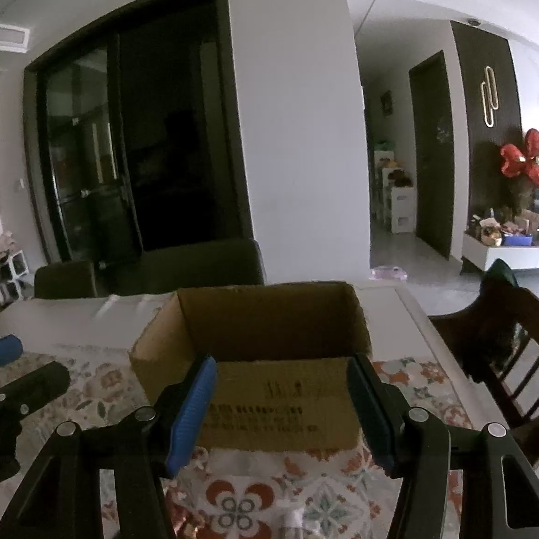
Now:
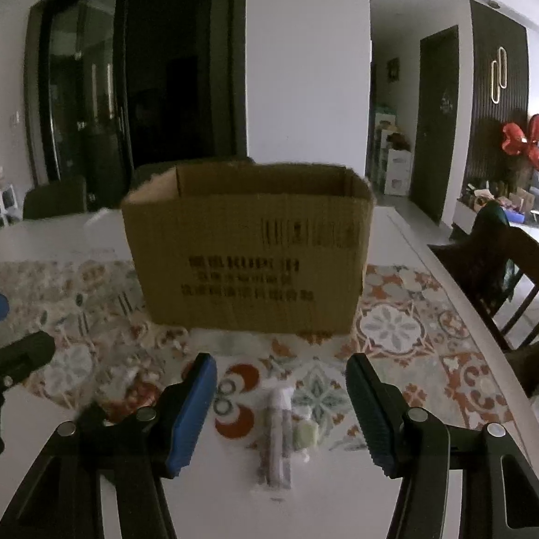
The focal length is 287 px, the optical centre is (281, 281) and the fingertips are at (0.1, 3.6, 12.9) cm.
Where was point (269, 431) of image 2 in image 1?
out of view
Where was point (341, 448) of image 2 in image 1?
out of view
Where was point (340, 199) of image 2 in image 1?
[335, 360]
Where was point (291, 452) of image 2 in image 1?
out of view
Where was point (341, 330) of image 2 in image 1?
[347, 446]
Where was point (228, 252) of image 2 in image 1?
[236, 402]
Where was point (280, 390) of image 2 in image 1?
[292, 512]
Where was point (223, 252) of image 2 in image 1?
[231, 402]
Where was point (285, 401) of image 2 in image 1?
[297, 519]
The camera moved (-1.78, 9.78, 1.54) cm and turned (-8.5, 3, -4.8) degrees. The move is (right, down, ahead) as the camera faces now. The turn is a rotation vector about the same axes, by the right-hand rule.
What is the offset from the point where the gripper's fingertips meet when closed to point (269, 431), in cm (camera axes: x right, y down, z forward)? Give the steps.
Match in image 1: out of view, so can't triangulate
Depth ≈ 19.4 cm
Right of the camera ≈ -0.9 cm
Down from the camera ≈ 11.2 cm
From the fingertips = (right, down, depth) − fingertips = (-0.9, 11.2, 19.4) − (0.1, 3.6, 12.9) = (-1.0, 7.6, 6.5) cm
Between the fingers? no
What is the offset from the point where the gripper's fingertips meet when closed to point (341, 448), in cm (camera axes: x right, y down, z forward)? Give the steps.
Match in image 1: out of view, so can't triangulate
Depth ≈ 19.4 cm
Right of the camera ≈ 4.7 cm
Down from the camera ≈ 13.1 cm
From the fingertips = (right, down, depth) − fingertips = (4.7, 13.1, 19.4) − (0.1, 3.6, 12.9) = (4.6, 9.5, 6.5) cm
Between the fingers? no
